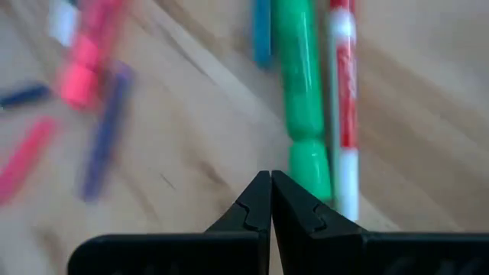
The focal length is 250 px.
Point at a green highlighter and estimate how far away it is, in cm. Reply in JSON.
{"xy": [296, 40], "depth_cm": 11.6}
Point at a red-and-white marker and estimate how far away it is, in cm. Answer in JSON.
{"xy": [345, 54], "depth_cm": 11.4}
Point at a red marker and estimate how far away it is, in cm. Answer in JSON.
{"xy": [82, 75], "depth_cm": 16.3}
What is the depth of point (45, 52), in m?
0.187
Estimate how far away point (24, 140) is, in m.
0.181
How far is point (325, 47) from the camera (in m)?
0.122
